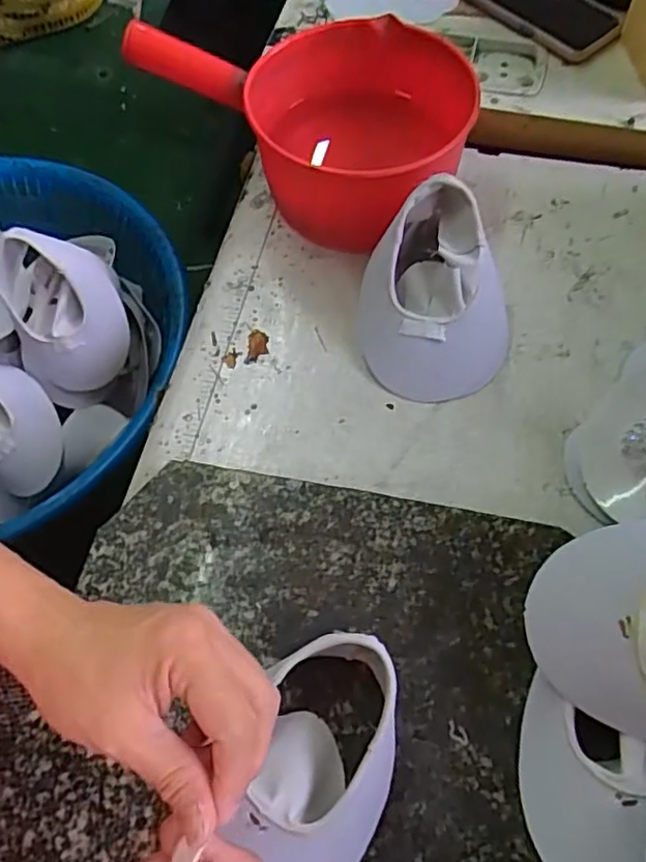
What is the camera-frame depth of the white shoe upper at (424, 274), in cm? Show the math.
Opposite edges: (432, 176), (432, 404)
Physical span parallel to the image plane ≈ 17.4 cm
Span in the image = 404 - 176 = 228 px
Focal length ≈ 640 px
Depth = focal length · physical span / span in the image = 640 · 17.4 / 228 = 48.8 cm
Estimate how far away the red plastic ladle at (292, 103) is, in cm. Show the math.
Opposite edges: (124, 60), (470, 63)
Physical span parallel to the image plane ≈ 30.7 cm
Span in the image = √((470 - 124)² + (63 - 60)²) = 346 px
Depth = focal length · physical span / span in the image = 640 · 30.7 / 346 = 56.8 cm
